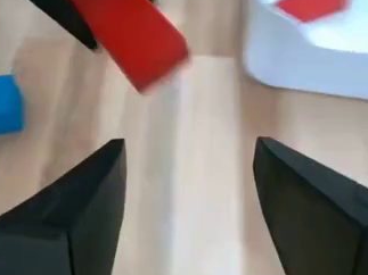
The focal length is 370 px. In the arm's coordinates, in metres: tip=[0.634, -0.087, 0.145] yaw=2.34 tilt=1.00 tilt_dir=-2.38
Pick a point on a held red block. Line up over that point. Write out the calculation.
Held red block: pixel (118, 14)
Where the gripper would land: (168, 259)
Offset right in the image ≈ -0.026 m
Offset up in the image ≈ 0.062 m
Image right, in the arm's axes = (cos(yaw), sin(yaw)) = (cos(2.34), sin(2.34)) = (-0.696, 0.718)
Image up, in the arm's axes = (-sin(yaw), cos(yaw)) = (-0.718, -0.696)
Move = offset right × image right + offset up × image up = -0.026 × (-0.696, 0.718) + 0.062 × (-0.718, -0.696) = (-0.026, -0.062) m
Target = tip + move = (0.634, -0.087) + (-0.026, -0.062) = (0.608, -0.149) m
Distance to move = √((-0.026)² + (-0.062)²) = 0.067 m
Lined up before the move (within 0.02 m)? 0.067 ≥ 0.02, so no
